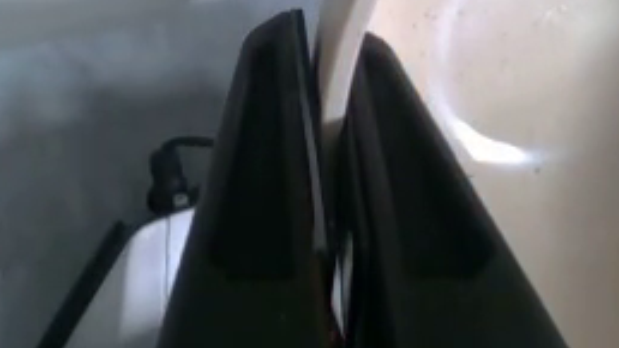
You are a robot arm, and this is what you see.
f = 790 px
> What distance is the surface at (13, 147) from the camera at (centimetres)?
About 73.3 centimetres.
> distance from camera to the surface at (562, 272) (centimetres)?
About 20.0 centimetres.
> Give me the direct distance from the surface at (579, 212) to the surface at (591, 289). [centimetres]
About 1.9 centimetres.
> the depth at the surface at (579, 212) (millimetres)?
About 204 millimetres.
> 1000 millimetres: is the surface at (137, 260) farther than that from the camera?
No.
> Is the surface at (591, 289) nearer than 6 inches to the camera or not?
No.
